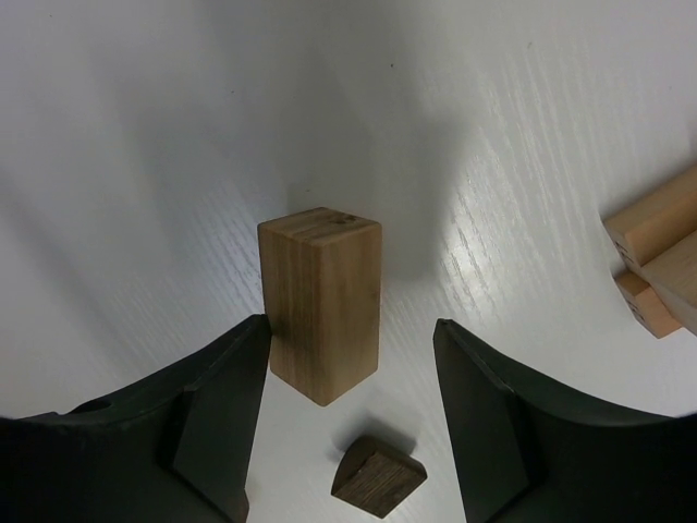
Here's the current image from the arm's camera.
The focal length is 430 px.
The left-right offset of the light tan wood block seen at 320,255 with respect to the end effector is 7 mm left.
